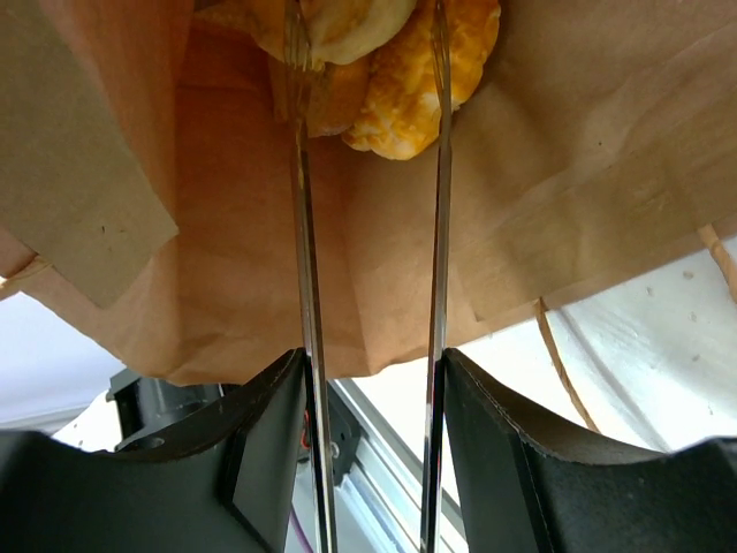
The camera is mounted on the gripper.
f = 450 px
Of point (x=405, y=312) and point (x=116, y=286), which lies nearer to the camera? Answer in JSON. Answer: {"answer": "point (x=116, y=286)"}
Find the depth of point (x=498, y=107). [millimeters] Answer in JSON. Answer: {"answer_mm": 229}
Distance from camera to point (x=355, y=414) minus distance to point (x=537, y=133): what is it in millimeters? Answer in JSON. Answer: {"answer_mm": 150}
What is the Euclidean distance between point (x=355, y=414) and point (x=643, y=224) in millimeters? Answer in JSON. Answer: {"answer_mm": 256}
how about point (x=587, y=263), is it farther than 120 mm from the camera
Answer in JSON. Answer: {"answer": true}
Find the depth of point (x=643, y=224). [millimeters] Answer in JSON. Answer: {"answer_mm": 181}
